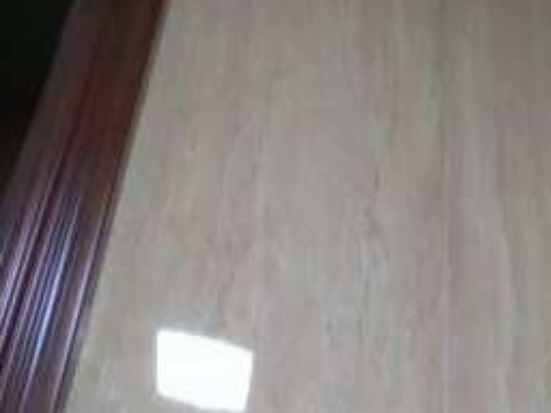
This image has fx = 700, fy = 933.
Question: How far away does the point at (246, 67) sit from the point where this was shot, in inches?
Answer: 24.2 in

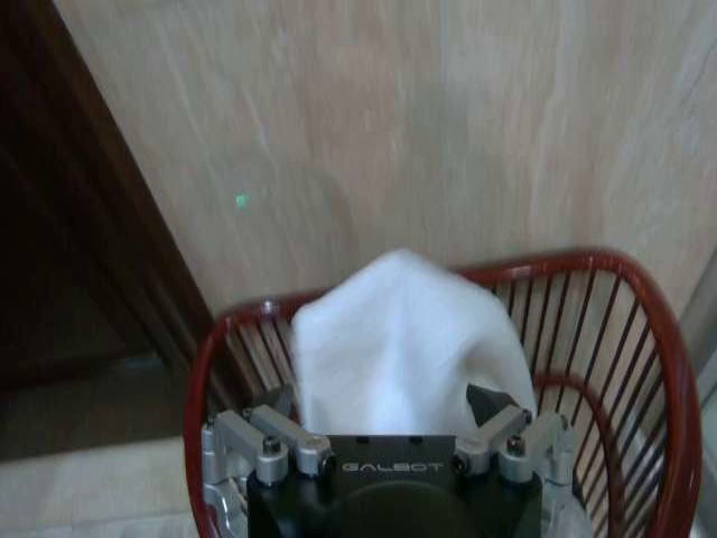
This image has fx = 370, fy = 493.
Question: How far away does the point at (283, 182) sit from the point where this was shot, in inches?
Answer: 11.9 in

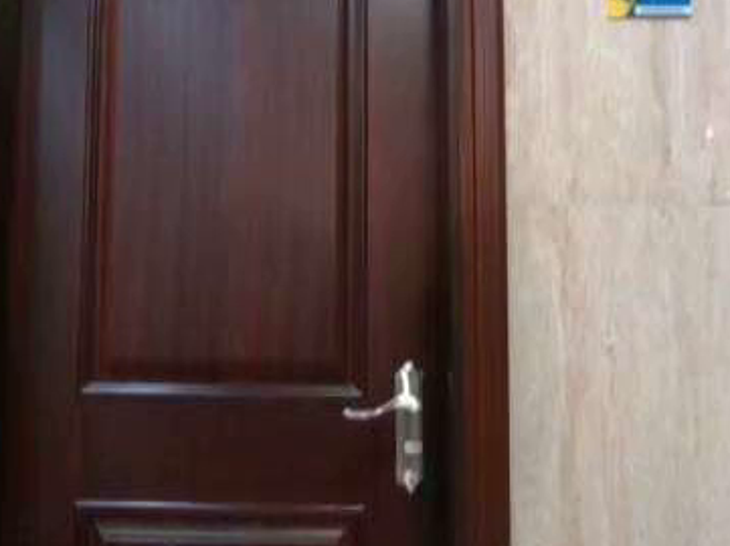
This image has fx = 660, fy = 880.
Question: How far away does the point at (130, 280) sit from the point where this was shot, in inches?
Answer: 40.5 in

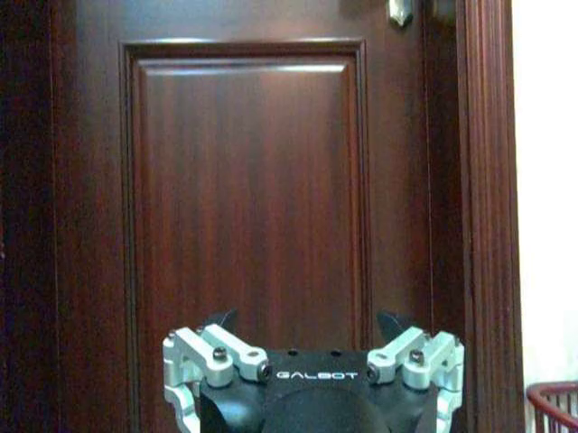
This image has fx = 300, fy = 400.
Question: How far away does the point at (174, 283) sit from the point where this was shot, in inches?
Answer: 21.1 in

